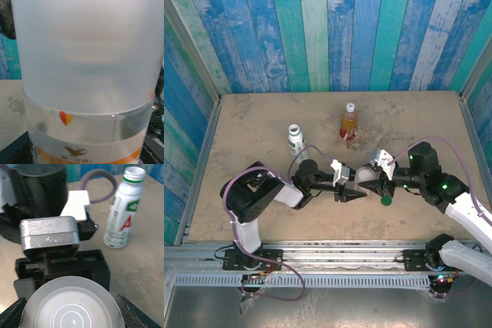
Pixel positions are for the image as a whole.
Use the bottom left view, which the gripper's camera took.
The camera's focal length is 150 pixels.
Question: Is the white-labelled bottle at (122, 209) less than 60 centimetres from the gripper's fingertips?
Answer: Yes.

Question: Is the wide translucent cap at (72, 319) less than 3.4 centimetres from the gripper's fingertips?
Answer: Yes.

